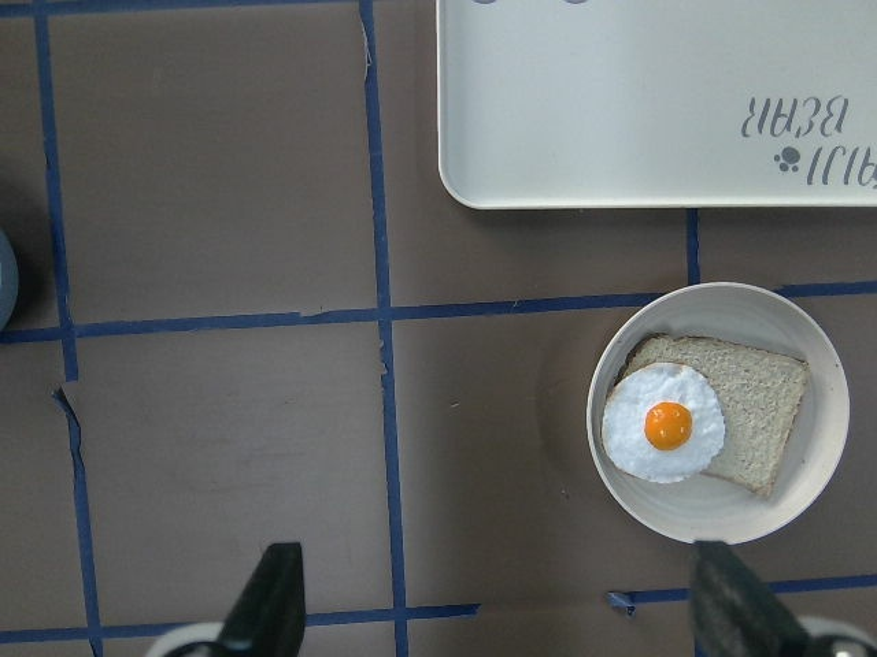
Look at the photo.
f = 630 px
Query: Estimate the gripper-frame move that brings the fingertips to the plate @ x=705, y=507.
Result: It's 19.3 cm to the right, 11.6 cm down and 32.5 cm forward.
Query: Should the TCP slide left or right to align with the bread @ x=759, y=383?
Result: Right!
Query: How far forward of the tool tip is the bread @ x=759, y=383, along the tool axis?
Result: 31.9 cm along the approach axis.
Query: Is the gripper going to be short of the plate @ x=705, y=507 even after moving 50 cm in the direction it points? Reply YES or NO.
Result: NO.
